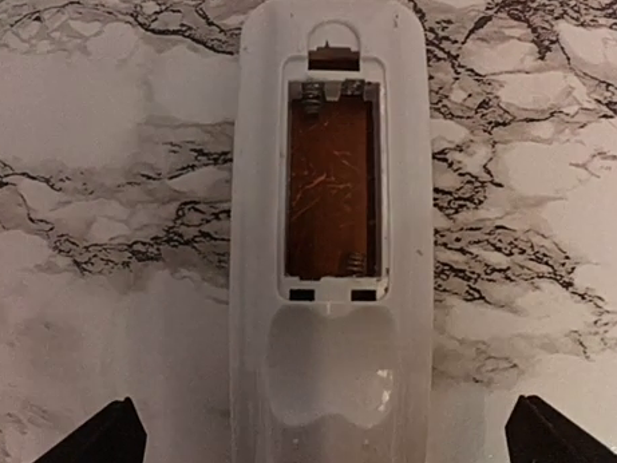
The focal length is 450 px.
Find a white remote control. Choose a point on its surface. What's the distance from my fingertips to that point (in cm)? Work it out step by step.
Where the fingertips would meet: at (324, 431), depth: about 9.3 cm
White remote control: at (333, 402), depth: about 9.4 cm
Forward = object depth - fingertip depth = 9.4 - 9.3 = 0.1 cm
Right of the fingertips: about 0.2 cm
Down from the fingertips: about -0.7 cm
Total distance = sqrt(forward^2 + right^2 + down^2) = sqrt(0.1^2 + 0.2^2 + (-0.7)^2) = 0.7 cm
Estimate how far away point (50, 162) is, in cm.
12.3
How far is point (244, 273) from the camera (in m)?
0.102
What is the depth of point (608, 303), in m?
0.118
